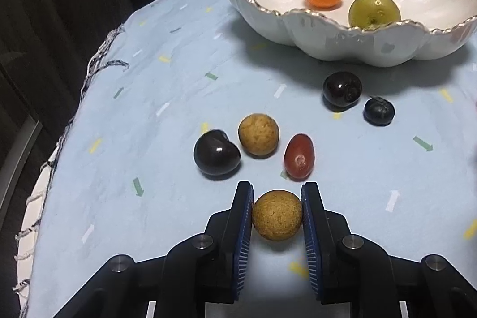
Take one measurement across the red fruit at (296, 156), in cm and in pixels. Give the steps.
Real span ≈ 1.7 cm
Endpoints: (284, 156), (314, 156)
Span in the image = 314 - 284 = 30 px
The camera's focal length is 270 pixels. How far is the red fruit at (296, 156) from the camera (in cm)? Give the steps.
Distance = focal length * real span / span in the image = 270 * 1.7 / 30 = 15.3 cm
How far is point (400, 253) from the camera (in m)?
0.121
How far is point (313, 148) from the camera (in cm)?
16.4
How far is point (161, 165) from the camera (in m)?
0.173
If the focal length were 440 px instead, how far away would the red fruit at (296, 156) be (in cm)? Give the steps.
Distance = focal length * real span / span in the image = 440 * 1.7 / 30 = 24.9 cm
